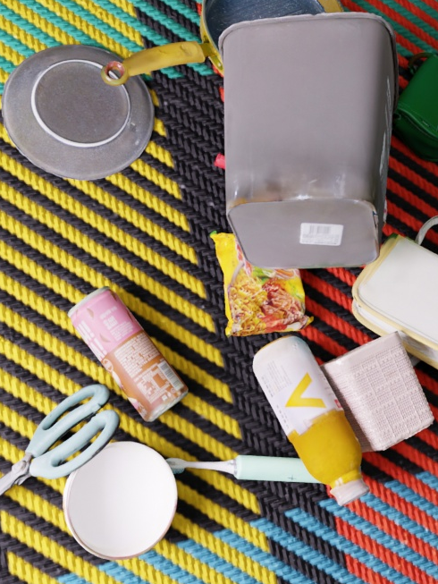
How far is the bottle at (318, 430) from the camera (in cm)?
89.8
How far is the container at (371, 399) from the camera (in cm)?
93.3
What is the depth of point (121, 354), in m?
0.85
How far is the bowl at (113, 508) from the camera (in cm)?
82.9
